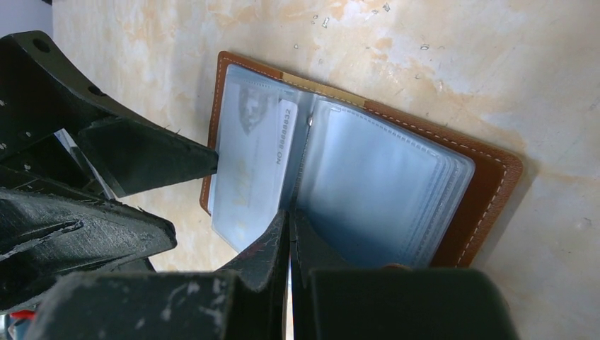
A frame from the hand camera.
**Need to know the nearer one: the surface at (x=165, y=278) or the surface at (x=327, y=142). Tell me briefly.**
The surface at (x=165, y=278) is closer.

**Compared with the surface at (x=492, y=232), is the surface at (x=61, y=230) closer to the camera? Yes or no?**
no

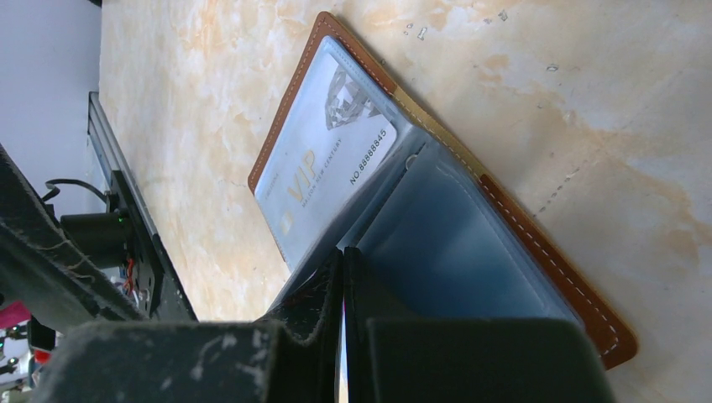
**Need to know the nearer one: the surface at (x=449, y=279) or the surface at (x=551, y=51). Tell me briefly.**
The surface at (x=551, y=51) is closer.

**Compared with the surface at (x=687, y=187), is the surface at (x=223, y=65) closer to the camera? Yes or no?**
no

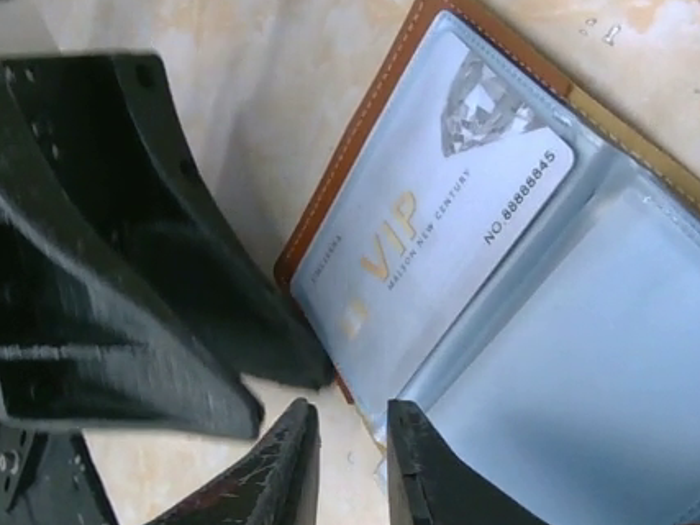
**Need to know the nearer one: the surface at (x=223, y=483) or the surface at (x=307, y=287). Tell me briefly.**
The surface at (x=223, y=483) is closer.

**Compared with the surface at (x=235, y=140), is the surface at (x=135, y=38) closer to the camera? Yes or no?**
no

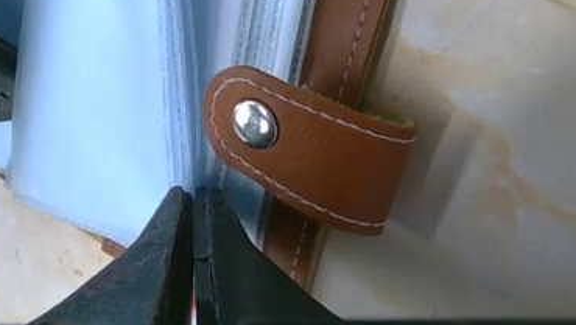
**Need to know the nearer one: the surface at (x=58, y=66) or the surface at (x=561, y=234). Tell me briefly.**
The surface at (x=561, y=234) is closer.

